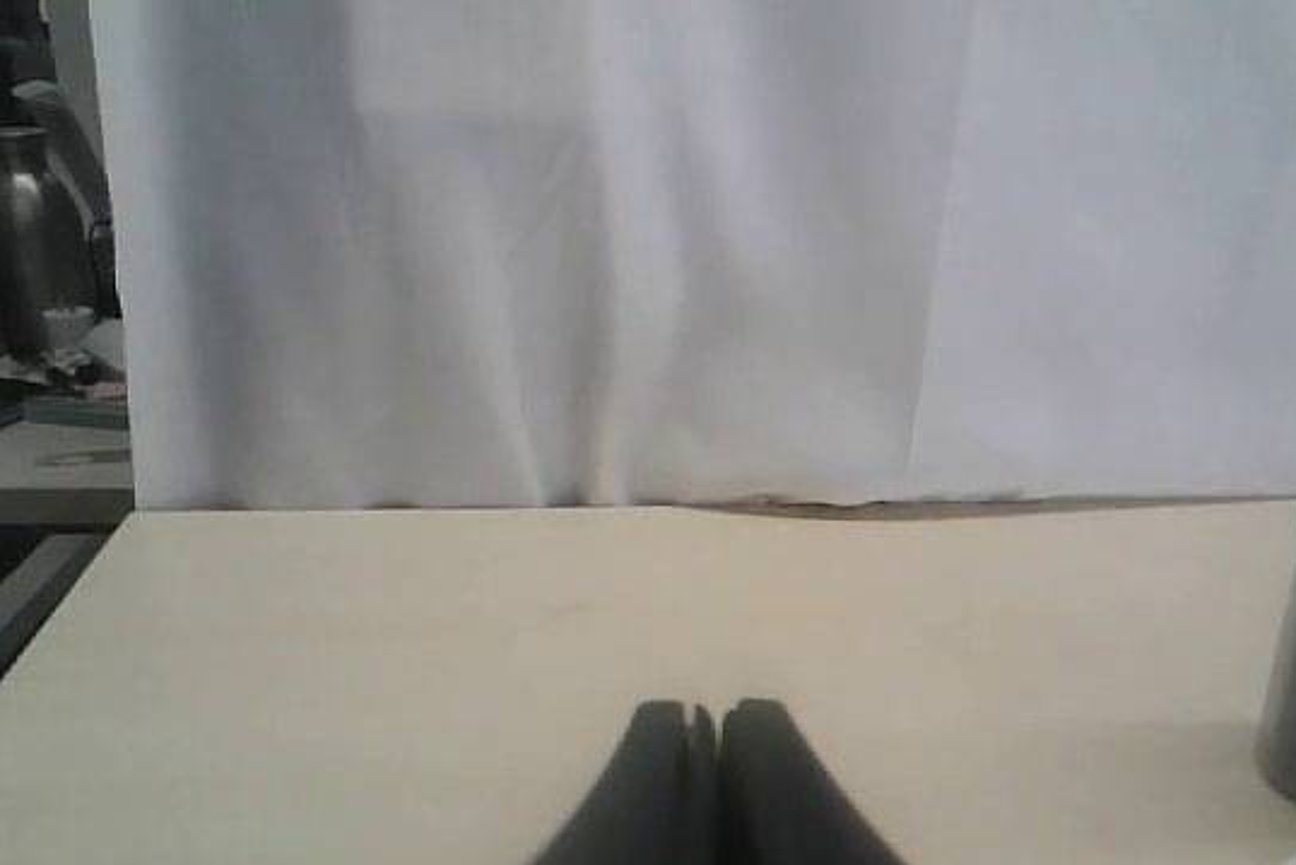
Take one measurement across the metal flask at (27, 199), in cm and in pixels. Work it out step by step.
Real size ~ 14.8 cm
Endpoints: (14, 127), (48, 310)
Size in the image = sqrt((48 - 14)**2 + (310 - 127)**2) = 186 px
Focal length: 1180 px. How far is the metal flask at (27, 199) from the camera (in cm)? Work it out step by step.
Distance from the camera = focal length * real size / size in the image = 1180 * 14.8 / 186 = 93.9 cm
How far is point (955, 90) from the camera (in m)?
0.63
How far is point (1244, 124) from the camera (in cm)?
65.7
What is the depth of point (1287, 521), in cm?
73.5
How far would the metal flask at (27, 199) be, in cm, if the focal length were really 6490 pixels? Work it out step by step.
Distance from the camera = focal length * real size / size in the image = 6490 * 14.8 / 186 = 516.4 cm
